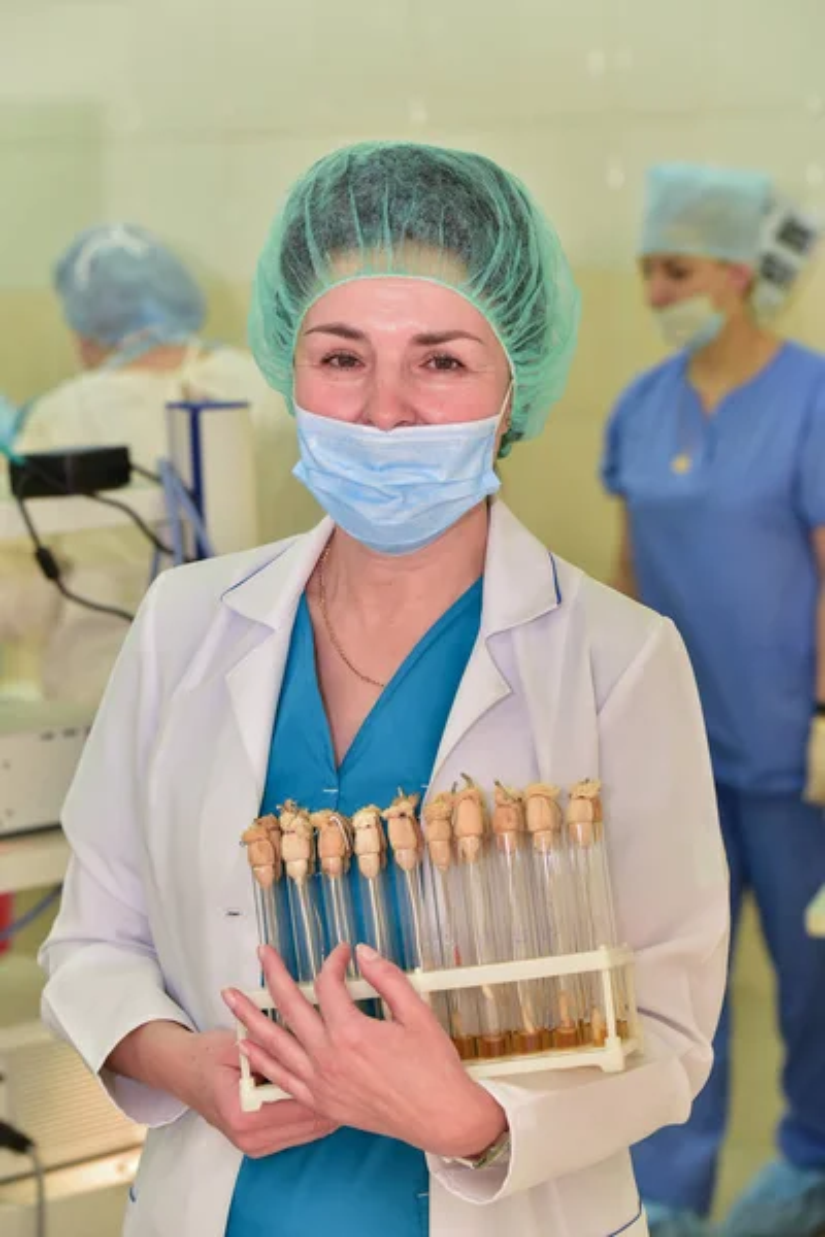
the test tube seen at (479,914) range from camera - 2.05 m.
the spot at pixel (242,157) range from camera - 4.54 m.
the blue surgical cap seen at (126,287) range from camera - 4.45 m.
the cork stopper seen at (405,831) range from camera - 2.04 m.
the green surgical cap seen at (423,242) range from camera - 2.21 m.
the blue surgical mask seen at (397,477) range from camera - 2.18 m.
